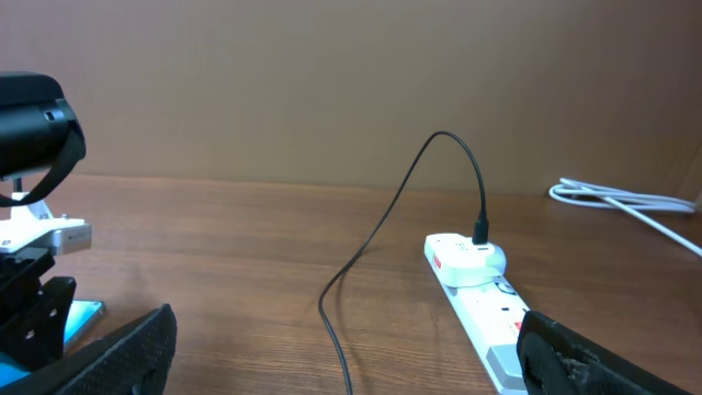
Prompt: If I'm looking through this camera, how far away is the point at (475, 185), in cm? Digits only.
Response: 63.5

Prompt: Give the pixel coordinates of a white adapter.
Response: (466, 258)

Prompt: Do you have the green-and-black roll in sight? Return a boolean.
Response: false

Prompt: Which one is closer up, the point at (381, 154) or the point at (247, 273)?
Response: point at (247, 273)

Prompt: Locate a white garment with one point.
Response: white garment not visible

